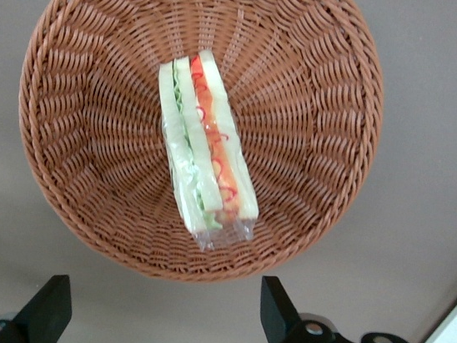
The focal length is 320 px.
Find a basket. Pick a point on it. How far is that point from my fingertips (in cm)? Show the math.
Where the fingertips would meet: at (168, 280), depth ≈ 16.3 cm
Basket: at (90, 138), depth ≈ 31.6 cm
Ahead = object depth − fingertip depth = 31.6 − 16.3 = 15.3 cm
Right of the fingertips ≈ -8.8 cm
Down from the fingertips ≈ -9.0 cm
Distance = √(ahead² + right² + down²) = √(15.3² + (-8.8)² + (-9.0)²) = 19.8 cm
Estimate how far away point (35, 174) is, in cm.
28.0
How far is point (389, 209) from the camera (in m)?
0.338
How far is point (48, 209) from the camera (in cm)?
35.8
